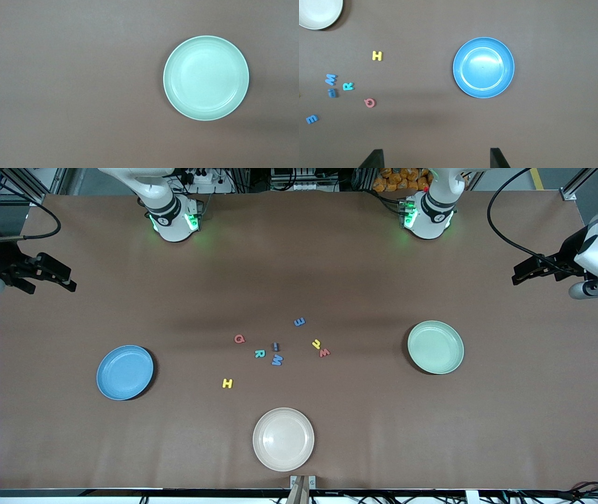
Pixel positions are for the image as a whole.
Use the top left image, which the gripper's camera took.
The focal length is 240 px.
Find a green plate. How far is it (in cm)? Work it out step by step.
Pixel: (205, 78)
Endpoints: (163, 78), (249, 78)
Apparent size = 249 - 163 = 86 px
Physical size ≈ 20.0 cm
Depth = focal length × physical size / apparent size = 240 × 20.0 / 86 = 55.8 cm
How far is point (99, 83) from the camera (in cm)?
59.8
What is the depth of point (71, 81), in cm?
59.9
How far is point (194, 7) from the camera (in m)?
0.543
